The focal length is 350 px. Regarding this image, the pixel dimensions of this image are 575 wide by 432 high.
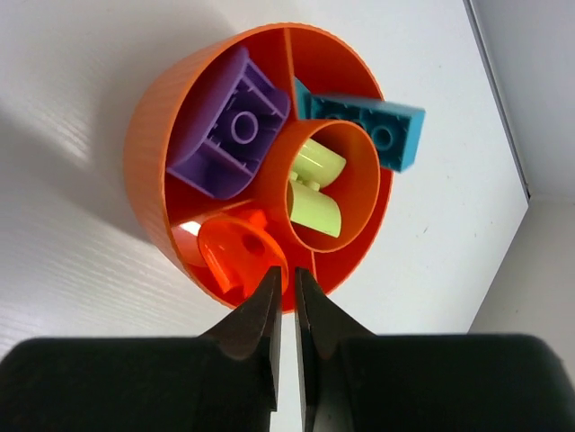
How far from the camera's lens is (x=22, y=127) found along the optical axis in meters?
0.182

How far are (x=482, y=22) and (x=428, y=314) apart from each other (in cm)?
39.4

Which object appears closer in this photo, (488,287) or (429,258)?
(429,258)

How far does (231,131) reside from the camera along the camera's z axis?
0.147m

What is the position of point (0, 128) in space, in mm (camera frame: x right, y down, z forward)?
(-149, -47, 177)

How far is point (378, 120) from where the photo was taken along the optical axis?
0.616 ft

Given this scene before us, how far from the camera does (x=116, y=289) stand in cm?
22.9

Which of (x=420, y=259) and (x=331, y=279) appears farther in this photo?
(x=420, y=259)

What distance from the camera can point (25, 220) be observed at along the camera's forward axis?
0.191 m

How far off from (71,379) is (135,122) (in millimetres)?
178

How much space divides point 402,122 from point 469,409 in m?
0.171

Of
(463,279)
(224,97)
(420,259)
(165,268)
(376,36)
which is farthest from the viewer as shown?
(463,279)

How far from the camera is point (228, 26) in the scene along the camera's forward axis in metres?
0.237

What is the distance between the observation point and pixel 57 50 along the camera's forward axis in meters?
0.184

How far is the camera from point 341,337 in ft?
0.247

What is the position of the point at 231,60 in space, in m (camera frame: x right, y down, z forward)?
(-0.027, -0.067, 0.149)

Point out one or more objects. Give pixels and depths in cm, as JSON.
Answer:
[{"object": "dish", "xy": [154, 153], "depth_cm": 14.6}]

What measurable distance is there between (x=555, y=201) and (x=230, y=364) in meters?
0.846
